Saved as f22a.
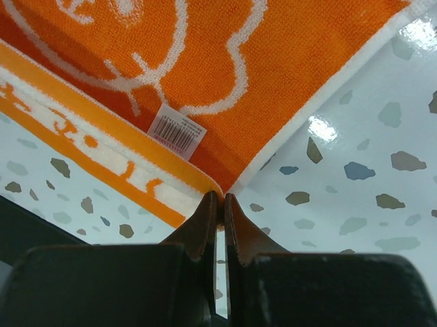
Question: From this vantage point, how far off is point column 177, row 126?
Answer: 6.4 inches

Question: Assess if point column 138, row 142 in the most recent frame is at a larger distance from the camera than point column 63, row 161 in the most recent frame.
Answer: no

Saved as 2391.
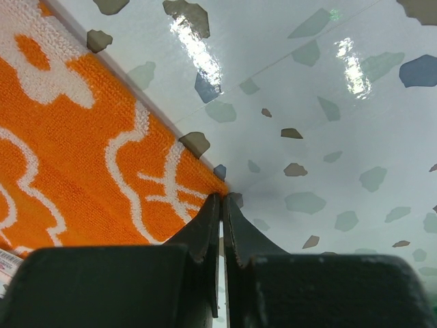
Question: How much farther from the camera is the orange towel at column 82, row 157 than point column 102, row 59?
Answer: 1.0 inches

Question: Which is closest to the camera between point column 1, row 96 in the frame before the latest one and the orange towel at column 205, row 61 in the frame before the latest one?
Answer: the orange towel at column 205, row 61 in the frame before the latest one

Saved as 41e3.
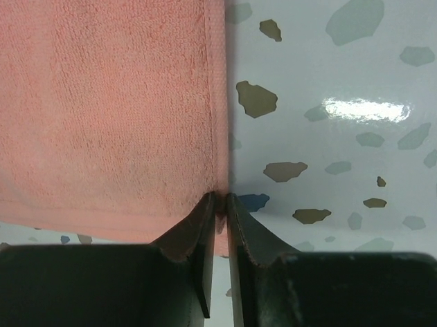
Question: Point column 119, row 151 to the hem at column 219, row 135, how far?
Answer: 2.3 inches

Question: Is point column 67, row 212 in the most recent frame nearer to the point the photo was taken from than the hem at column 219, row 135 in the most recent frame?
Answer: no

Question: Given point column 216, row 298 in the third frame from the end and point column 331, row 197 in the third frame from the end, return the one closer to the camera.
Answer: point column 331, row 197 in the third frame from the end

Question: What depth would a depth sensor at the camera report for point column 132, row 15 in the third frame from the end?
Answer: 5.3 inches

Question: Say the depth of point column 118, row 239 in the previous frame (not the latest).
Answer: 7.0 inches

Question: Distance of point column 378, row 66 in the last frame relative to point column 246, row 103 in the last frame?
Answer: 2.1 inches

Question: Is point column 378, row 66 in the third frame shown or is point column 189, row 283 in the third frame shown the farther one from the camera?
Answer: point column 378, row 66 in the third frame shown

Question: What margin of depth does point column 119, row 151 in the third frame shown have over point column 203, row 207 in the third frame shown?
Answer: 1.2 inches

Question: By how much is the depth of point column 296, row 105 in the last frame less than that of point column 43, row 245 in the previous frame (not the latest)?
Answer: 3.0 inches

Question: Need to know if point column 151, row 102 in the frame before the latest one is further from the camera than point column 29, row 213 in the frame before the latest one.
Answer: no

